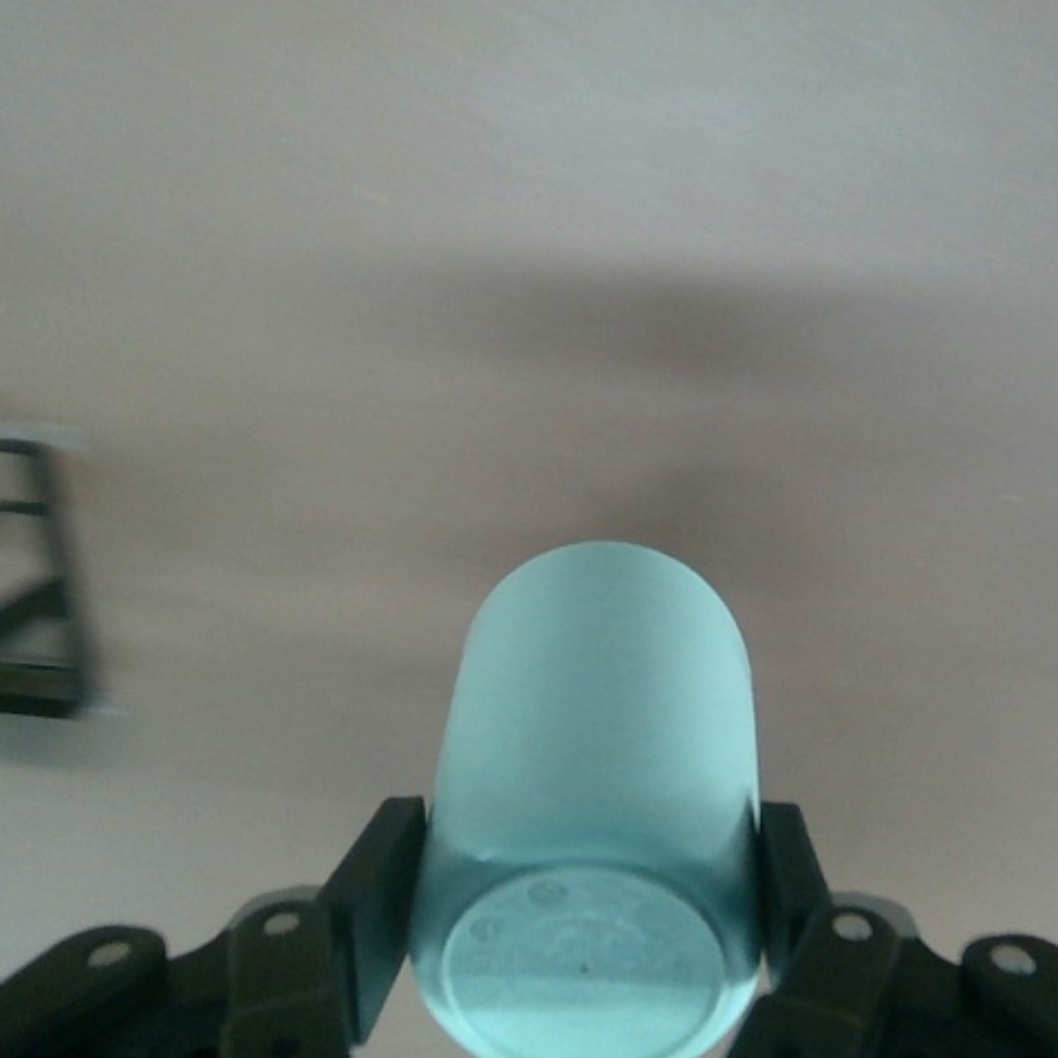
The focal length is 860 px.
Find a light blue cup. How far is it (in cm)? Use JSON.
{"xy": [587, 926], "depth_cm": 12.6}
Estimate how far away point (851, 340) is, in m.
0.33
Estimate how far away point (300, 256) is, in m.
0.33
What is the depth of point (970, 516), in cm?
35.4
